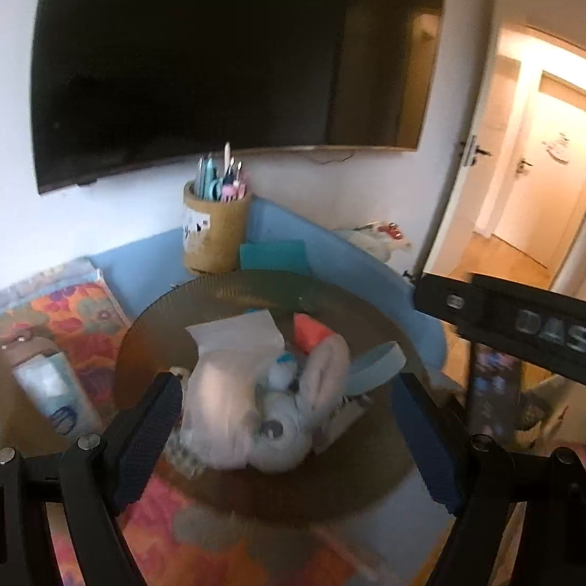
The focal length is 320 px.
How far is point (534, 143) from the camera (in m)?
2.355
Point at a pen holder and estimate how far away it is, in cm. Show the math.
Pixel: (215, 227)
Edges: (182, 226), (245, 235)
Size in the image = √((245 − 182)² + (235 − 226)²) = 64 px
Physical size ≈ 8.7 cm
Distance = focal length × physical size ÷ size in the image = 320 × 8.7 ÷ 64 = 43.5 cm
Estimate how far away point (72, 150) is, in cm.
27.4
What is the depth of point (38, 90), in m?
0.206
